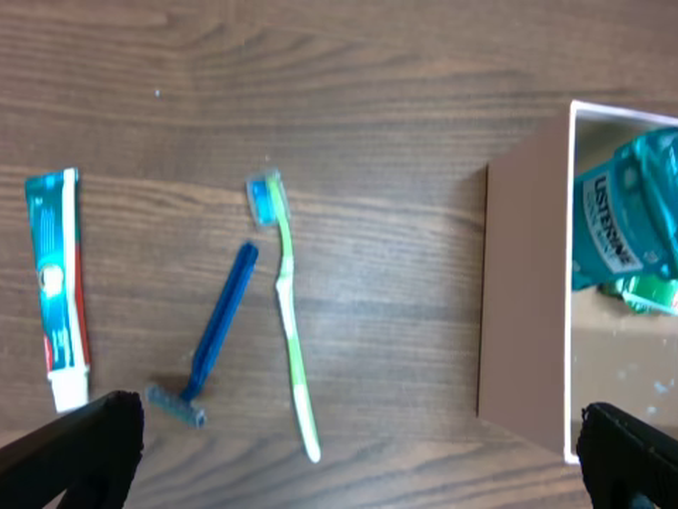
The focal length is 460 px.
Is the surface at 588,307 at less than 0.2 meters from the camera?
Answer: no
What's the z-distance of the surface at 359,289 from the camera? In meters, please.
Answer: 0.313 meters
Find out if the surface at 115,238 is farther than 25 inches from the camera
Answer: no
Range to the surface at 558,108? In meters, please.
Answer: 0.355 meters
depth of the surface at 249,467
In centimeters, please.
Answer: 28.8 centimeters
